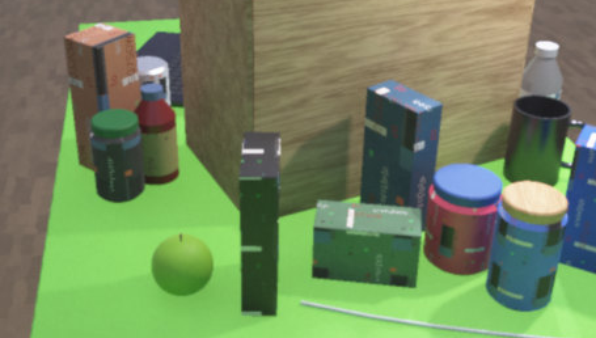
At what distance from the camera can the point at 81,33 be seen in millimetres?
1077

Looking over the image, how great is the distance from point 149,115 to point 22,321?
121.7 centimetres

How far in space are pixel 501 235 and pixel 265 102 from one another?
0.31m

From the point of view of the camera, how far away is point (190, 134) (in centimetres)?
119.6

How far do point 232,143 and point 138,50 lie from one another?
0.57 metres

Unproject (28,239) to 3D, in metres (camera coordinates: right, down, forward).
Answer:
(-0.812, 0.211, 2.386)

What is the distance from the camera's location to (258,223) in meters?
0.83

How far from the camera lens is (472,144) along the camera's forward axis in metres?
1.17

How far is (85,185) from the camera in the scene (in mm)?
1120

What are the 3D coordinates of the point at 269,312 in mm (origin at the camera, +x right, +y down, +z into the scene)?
(-32, 157, 891)

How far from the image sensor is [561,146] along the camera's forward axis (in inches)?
43.80

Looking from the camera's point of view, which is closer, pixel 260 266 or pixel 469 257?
pixel 260 266

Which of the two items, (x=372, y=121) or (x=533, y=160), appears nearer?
(x=372, y=121)

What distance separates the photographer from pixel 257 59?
3.061 ft

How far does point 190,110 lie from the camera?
1172 millimetres

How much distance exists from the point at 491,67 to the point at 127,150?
0.51 metres

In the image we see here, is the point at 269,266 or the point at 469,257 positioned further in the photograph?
the point at 469,257
